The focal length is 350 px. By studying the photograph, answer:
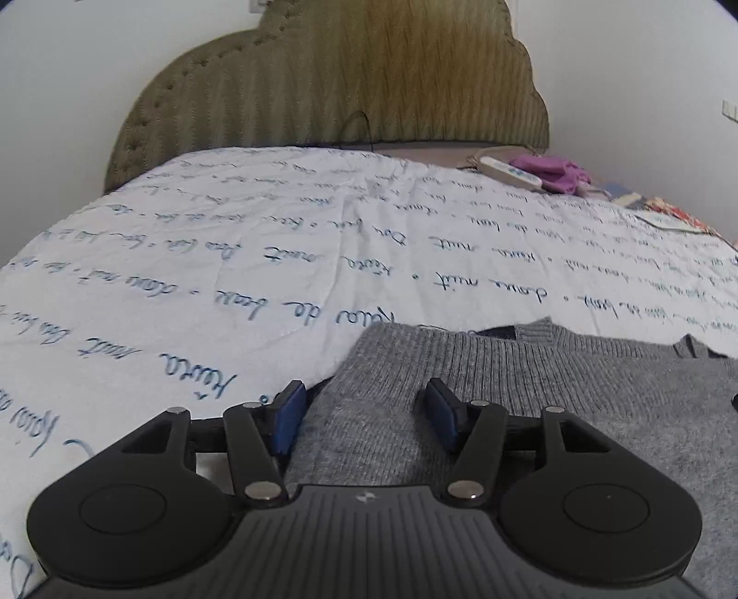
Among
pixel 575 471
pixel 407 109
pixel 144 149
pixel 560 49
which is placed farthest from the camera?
pixel 560 49

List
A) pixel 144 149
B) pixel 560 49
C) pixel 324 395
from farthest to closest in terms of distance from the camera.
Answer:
pixel 560 49 → pixel 144 149 → pixel 324 395

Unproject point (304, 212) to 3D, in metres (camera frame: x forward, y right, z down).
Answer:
(0.327, -0.059, -0.093)

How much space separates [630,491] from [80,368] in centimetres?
22.5

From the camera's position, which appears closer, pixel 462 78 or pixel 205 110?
pixel 205 110

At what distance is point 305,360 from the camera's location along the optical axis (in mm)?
168

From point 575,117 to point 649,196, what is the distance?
61.7cm

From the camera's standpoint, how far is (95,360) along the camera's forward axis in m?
0.143

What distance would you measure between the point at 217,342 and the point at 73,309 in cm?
12.1

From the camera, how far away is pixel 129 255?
9.22 inches

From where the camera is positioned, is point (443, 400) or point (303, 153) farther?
point (303, 153)

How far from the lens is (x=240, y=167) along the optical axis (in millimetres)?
449

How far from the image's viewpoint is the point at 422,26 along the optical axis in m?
0.802

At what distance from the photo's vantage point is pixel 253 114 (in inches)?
26.89

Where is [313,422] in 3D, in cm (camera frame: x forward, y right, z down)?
(12.4, -1.9, 4.4)

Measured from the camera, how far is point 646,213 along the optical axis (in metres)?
0.536

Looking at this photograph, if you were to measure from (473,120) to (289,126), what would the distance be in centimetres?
79.4

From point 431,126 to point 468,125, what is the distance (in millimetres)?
228

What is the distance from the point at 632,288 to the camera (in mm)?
269

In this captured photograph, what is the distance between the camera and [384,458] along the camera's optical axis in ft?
0.373

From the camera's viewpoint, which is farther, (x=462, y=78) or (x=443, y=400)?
(x=462, y=78)

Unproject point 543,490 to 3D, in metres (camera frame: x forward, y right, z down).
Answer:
(0.054, 0.035, 0.036)

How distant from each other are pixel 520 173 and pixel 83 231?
0.858 m
